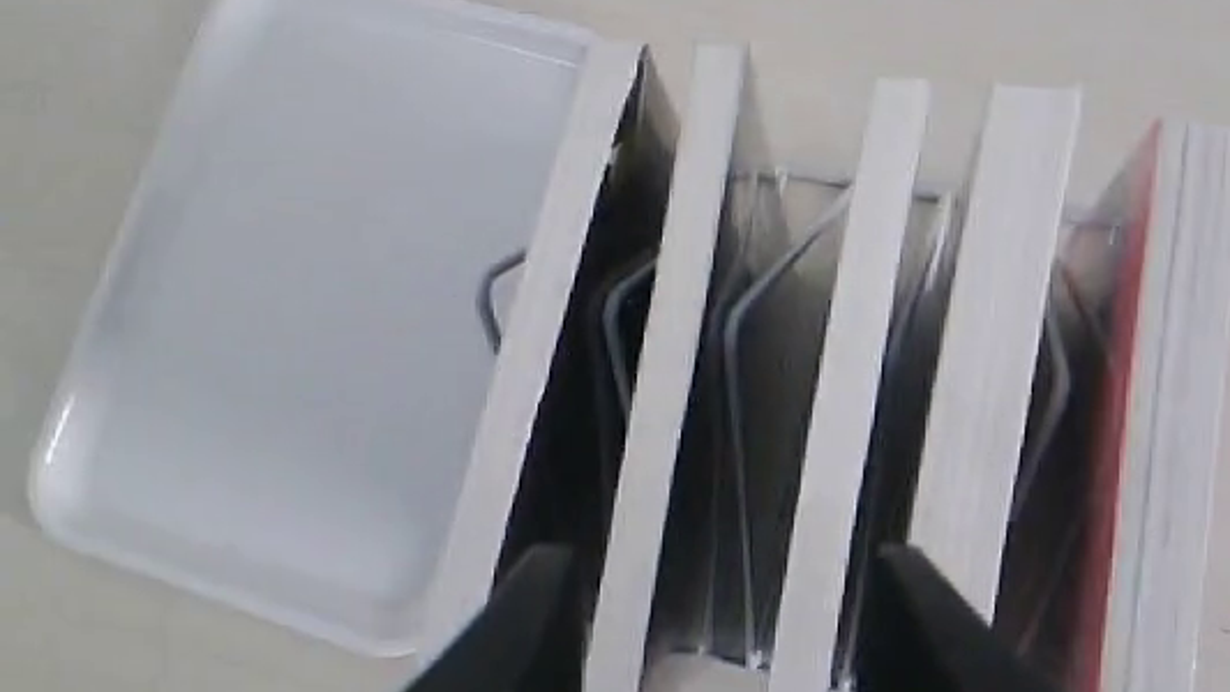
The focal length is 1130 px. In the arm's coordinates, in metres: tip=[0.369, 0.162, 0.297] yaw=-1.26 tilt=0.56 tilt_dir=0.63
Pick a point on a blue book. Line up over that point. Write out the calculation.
Blue book: at (845, 420)
Where the gripper would land: (820, 582)
Error right in the picture ≈ 0.005 m
Error up in the picture ≈ 0.031 m
Picture right, in the arm's axes = (cos(yaw), sin(yaw)) = (cos(-1.26), sin(-1.26)) = (0.306, -0.952)
Picture up, in the arm's axes = (-sin(yaw), cos(yaw)) = (0.952, 0.306)
Move = error right · picture right + error up · picture up = 0.005 · (0.306, -0.952) + 0.031 · (0.952, 0.306) = (0.031, 0.005) m
Goal = tip + move = (0.369, 0.162) + (0.031, 0.005) = (0.400, 0.167) m
Length of the move = √(0.031² + 0.005²) = 0.031 m
Lined up to begin with (within 0.02 m)? 0.031 ≥ 0.02, so no
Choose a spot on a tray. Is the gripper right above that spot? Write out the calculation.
Tray: at (278, 282)
Where the gripper would land: (820, 582)
Error right in the picture ≈ -0.244 m
Error up in the picture ≈ 0.105 m
Picture right, in the arm's axes = (cos(yaw), sin(yaw)) = (cos(-1.26), sin(-1.26)) = (0.306, -0.952)
Picture up, in the arm's axes = (-sin(yaw), cos(yaw)) = (0.952, 0.306)
Move = error right · picture right + error up · picture up = -0.244 · (0.306, -0.952) + 0.105 · (0.952, 0.306) = (0.025, 0.264) m
Goal = tip + move = (0.369, 0.162) + (0.025, 0.264) = (0.394, 0.426) m
Length of the move = √(0.025² + 0.264²) = 0.265 m
Lined up (within 0.02 m)? 0.265 ≥ 0.02, so no
